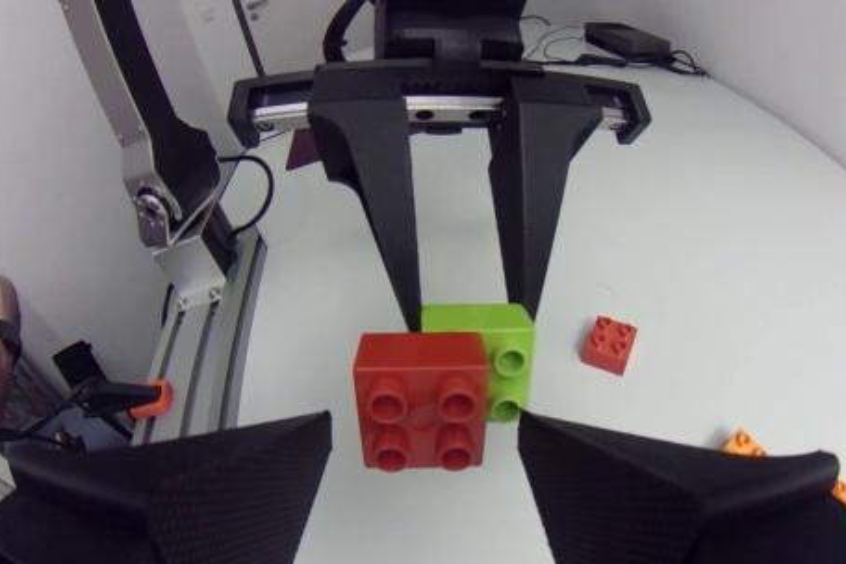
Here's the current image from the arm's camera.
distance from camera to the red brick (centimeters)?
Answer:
Looks like 9.8 centimetres.
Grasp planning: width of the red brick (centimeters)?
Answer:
Around 3.0 centimetres, I'd say.
